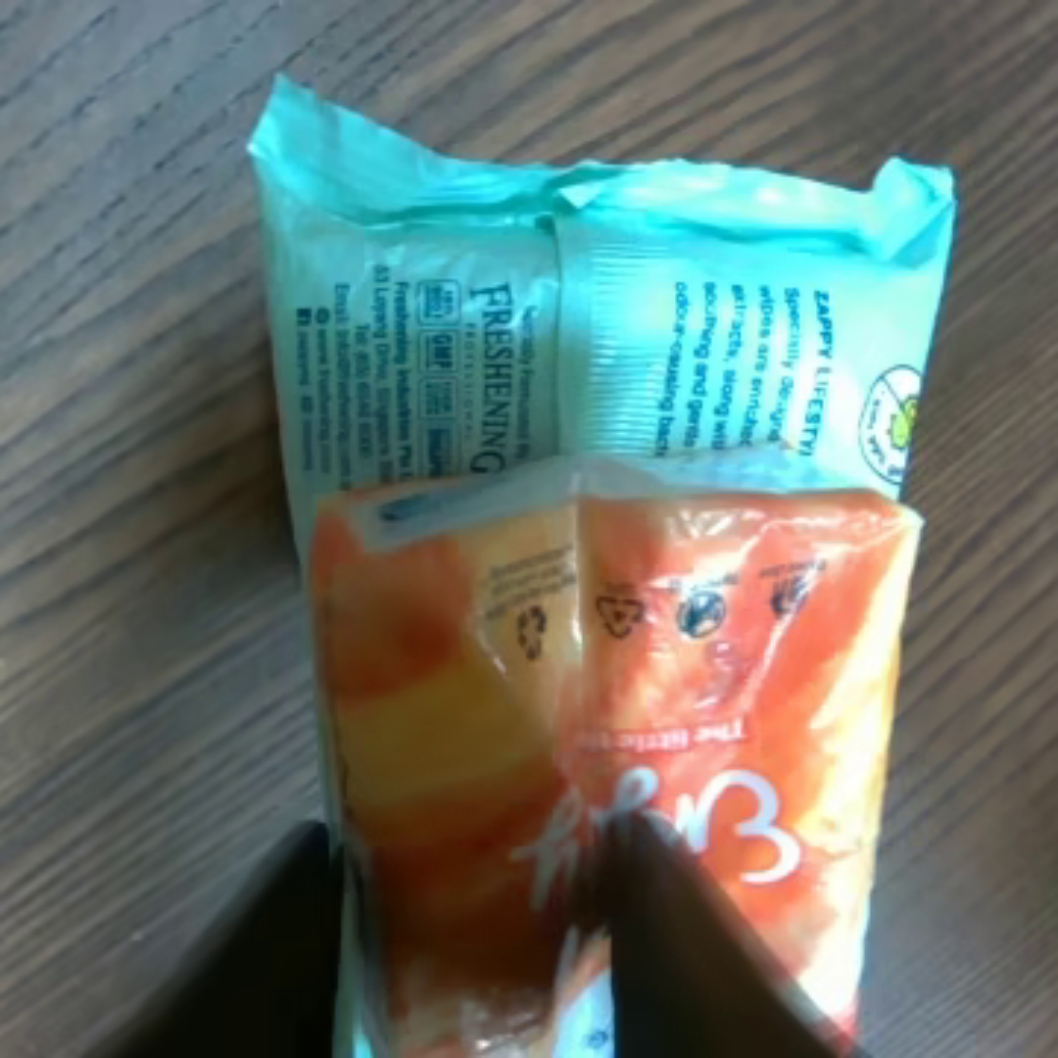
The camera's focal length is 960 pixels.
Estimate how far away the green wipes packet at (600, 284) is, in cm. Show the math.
Real size: about 7.5 cm
Opposite edges: (272, 316), (948, 252)
Size in the image = sqrt((948 - 272)^2 + (316 - 252)^2) = 679 px
Depth = focal length * real size / size in the image = 960 * 7.5 / 679 = 10.6 cm
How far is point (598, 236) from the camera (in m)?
0.10
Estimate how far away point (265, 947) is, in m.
0.07
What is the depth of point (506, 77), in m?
0.20
